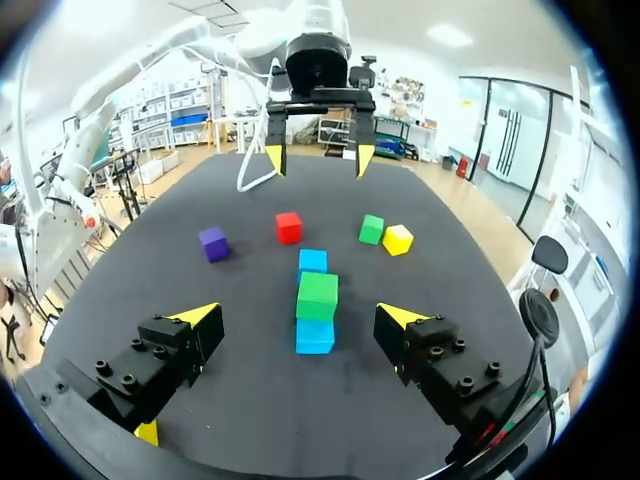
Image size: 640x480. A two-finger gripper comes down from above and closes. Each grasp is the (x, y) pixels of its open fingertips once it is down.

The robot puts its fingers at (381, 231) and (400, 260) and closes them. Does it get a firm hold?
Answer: No

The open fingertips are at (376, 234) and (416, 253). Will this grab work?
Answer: No

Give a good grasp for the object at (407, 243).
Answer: [[384, 252], [413, 245]]

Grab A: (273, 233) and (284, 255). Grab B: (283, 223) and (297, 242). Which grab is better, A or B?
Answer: B

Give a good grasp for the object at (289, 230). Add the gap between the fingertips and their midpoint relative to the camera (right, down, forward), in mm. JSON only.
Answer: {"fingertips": [[269, 236], [304, 229]], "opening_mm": 52, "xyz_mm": [-27, 0, 301]}

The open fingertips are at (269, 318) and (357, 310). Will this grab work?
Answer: Yes

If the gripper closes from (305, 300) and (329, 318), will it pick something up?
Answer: No

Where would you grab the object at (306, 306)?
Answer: [[283, 315], [344, 317]]

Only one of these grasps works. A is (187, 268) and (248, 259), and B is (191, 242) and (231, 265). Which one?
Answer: B

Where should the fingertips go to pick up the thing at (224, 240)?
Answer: [[197, 255], [231, 242]]

